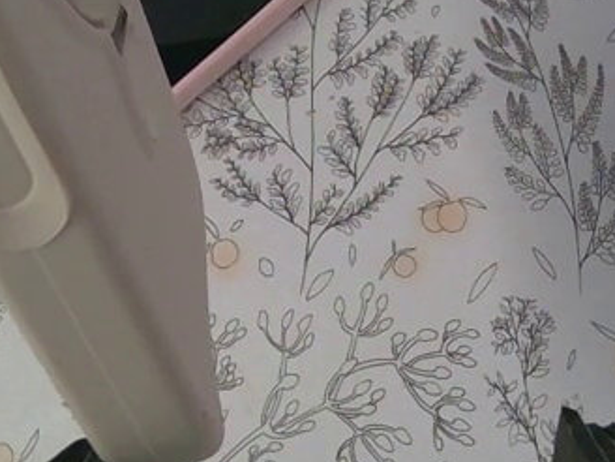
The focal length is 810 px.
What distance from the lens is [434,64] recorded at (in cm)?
25.2

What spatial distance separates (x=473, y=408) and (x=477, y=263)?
0.135 feet

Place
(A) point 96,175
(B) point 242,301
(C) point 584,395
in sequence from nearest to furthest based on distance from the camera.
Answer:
(A) point 96,175 < (C) point 584,395 < (B) point 242,301

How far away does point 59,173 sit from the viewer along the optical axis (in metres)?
0.069

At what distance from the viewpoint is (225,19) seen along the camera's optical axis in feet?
0.837

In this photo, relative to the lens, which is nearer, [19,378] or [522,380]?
[522,380]

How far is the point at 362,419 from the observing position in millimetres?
231

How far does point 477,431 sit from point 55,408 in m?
0.125

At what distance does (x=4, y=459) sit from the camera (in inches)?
9.72

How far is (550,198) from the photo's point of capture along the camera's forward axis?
0.773ft

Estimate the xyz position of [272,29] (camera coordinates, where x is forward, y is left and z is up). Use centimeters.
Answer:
(26.0, 1.1, 6.6)

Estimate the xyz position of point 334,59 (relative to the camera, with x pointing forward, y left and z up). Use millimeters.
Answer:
(258, -9, 55)

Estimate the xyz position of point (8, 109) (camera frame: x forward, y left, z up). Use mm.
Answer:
(65, 24, 10)

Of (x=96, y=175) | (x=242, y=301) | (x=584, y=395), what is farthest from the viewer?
(x=242, y=301)

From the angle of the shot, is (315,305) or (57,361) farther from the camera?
(315,305)

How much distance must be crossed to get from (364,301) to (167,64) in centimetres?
9.7

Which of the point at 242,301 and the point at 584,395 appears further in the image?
the point at 242,301

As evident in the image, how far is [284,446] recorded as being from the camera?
0.765ft

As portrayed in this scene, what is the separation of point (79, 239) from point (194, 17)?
0.199m

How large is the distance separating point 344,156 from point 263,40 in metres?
0.049

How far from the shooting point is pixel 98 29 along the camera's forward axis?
0.090 meters

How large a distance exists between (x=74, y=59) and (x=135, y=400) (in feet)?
0.112

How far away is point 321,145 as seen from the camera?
0.252m
